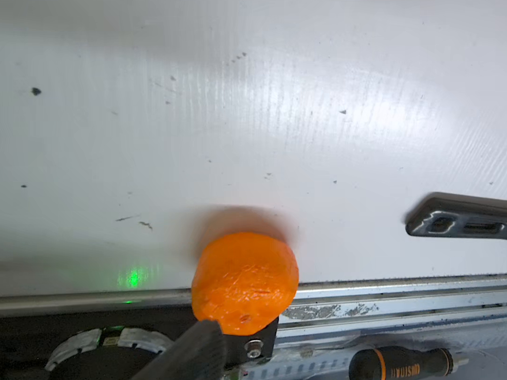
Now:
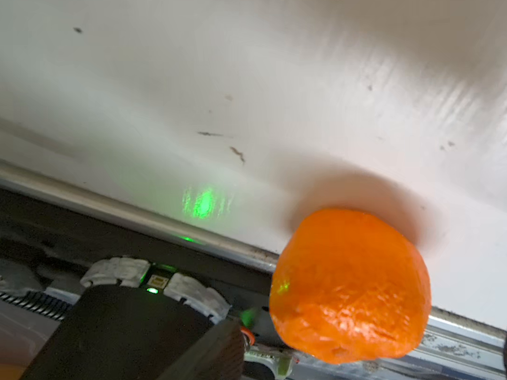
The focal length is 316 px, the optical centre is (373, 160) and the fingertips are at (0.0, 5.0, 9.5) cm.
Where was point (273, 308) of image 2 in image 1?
[195, 307]
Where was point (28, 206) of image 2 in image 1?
out of view
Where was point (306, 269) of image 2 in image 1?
[205, 273]
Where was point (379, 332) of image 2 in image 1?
[258, 291]
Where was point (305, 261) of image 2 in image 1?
[204, 270]
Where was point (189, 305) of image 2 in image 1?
[140, 348]
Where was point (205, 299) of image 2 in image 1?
[151, 339]
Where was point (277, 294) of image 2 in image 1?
[193, 298]
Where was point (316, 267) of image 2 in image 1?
[210, 270]
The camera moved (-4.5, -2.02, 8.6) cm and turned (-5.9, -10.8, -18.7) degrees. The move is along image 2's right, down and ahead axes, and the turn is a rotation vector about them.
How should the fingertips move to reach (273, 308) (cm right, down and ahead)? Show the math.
Match in image 1: (195, 307)
Lens distortion: small
Corrected for the turn = (195, 307) rotated by (5.9, 10.8, 18.7) degrees = (243, 211)
Parallax in y = 211 - 308 = -97 px
Pixels from centre = 211 - 160 = 51 px
Depth = (focal length * move down - pixels from centre * move ahead) / parallax = (316 * (-2.02) - 51 * 8.6) / (-97) = (-638.32 - 438.6) / (-97) = -1076.92 / (-97) = 11.1 cm
Right of the camera: about -3.5 cm
Down from the camera: about 4.9 cm
Offset = (right, down, depth) - fingertips = (-3.5, 4.9, 11.1) - (0.0, 5.0, 9.5) = (-3.5, -0.1, 1.6) cm
If I closed now, would that point be between the fingertips? maybe
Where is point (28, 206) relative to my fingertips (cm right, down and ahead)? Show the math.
Match in image 1: out of view, so can't triangulate
Depth by eye: about 13.6 cm
Right of the camera = (x - centre x) * depth / focal length = (28 - 373) * 13.6 / 316 = -14.8 cm
Down from the camera = (y - centre y) * depth / focal length = (206 - 160) * 13.6 / 316 = 2.0 cm
Offset = (right, down, depth) - fingertips = (-14.8, 2.0, 13.6) - (0.0, 5.0, 9.5) = (-14.8, -3.0, 4.1) cm
If I closed now, would that point be between the fingertips? no
